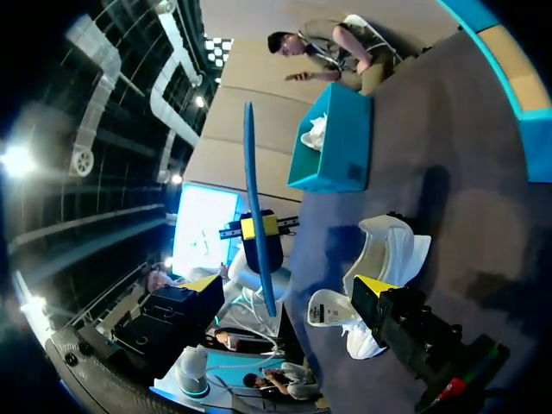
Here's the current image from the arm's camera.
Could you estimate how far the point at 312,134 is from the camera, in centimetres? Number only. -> 63.1
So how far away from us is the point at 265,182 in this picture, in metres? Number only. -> 2.101
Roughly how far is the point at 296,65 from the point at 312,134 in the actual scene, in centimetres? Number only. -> 219.4
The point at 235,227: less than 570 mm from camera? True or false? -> true
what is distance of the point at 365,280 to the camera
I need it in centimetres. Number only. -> 9.3
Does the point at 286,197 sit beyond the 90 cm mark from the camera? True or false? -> true
